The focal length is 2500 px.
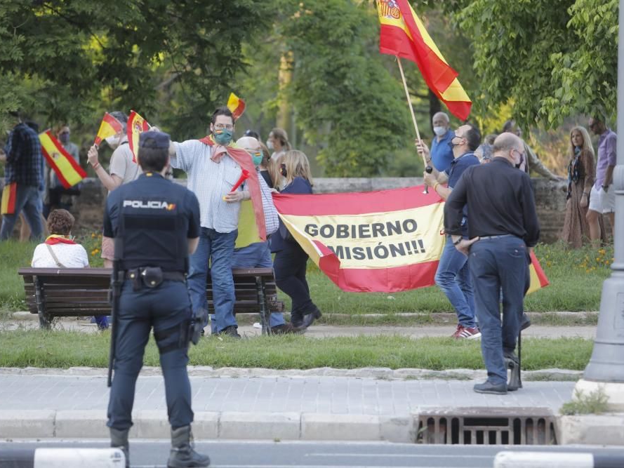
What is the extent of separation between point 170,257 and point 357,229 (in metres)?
13.1

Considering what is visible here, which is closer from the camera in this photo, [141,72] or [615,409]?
[615,409]

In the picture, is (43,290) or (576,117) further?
(576,117)

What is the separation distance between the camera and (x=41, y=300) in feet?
79.3

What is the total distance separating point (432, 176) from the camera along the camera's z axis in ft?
80.1

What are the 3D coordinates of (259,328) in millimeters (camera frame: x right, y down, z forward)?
(-552, 987, 26218)

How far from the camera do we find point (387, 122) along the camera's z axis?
5900 centimetres

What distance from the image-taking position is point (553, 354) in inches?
823

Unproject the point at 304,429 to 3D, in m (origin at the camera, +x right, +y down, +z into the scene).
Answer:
(-0.05, 1.31, 16.77)

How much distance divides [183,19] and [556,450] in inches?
993

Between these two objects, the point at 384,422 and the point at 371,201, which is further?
the point at 371,201

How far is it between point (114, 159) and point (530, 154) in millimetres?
14311

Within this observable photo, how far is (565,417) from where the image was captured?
16.6 m

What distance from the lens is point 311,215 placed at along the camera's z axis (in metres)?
27.4

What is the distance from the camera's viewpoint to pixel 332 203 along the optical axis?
27907 mm

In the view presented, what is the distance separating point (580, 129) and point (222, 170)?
1365 centimetres

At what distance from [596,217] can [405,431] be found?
19.4 m

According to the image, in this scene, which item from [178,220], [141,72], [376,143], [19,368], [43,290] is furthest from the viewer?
[376,143]

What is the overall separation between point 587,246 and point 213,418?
19713 millimetres

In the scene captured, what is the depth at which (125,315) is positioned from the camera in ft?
48.2

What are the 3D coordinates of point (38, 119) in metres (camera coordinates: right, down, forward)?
(-6.90, -2.89, 63.08)

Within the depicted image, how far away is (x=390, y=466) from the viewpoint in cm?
1516

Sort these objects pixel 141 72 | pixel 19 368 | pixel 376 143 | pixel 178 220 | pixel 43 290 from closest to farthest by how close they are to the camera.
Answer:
pixel 178 220, pixel 19 368, pixel 43 290, pixel 141 72, pixel 376 143
